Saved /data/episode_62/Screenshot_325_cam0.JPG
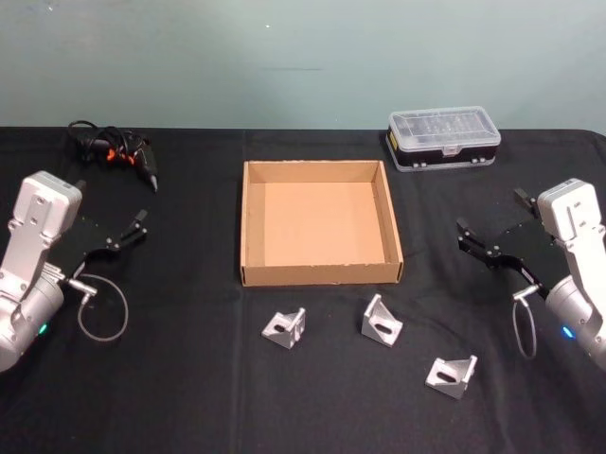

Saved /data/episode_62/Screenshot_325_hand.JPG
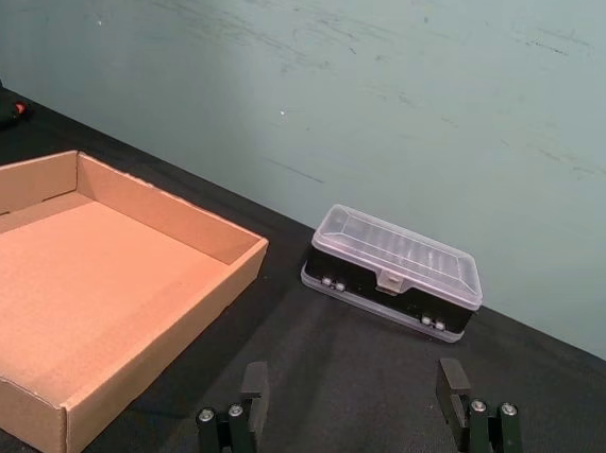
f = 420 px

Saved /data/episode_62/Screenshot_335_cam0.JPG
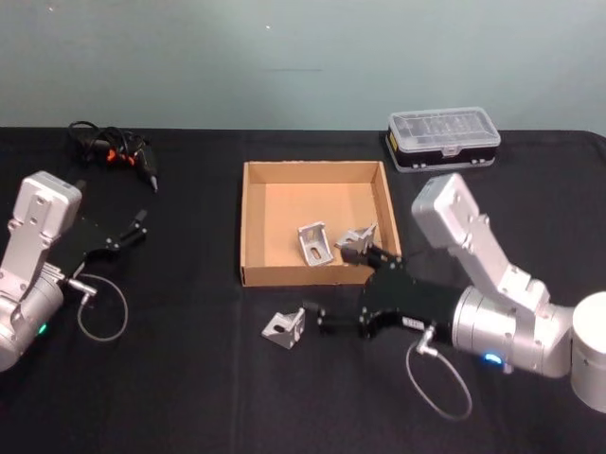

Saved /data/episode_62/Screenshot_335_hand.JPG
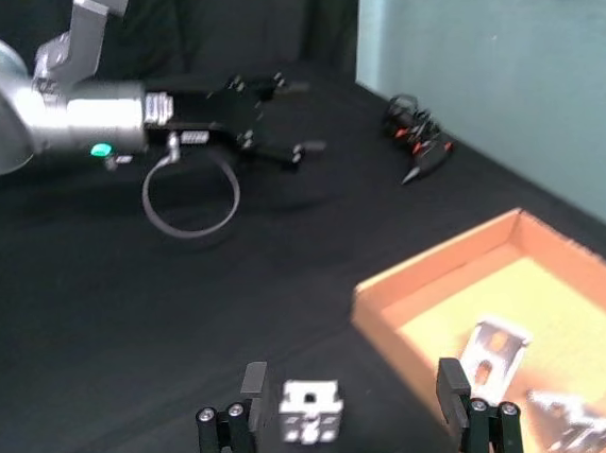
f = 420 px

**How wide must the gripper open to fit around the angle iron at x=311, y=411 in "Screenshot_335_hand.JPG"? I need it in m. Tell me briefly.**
Close to 0.04 m.

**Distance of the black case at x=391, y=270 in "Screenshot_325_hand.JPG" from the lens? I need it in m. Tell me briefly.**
I'd say 0.36 m.

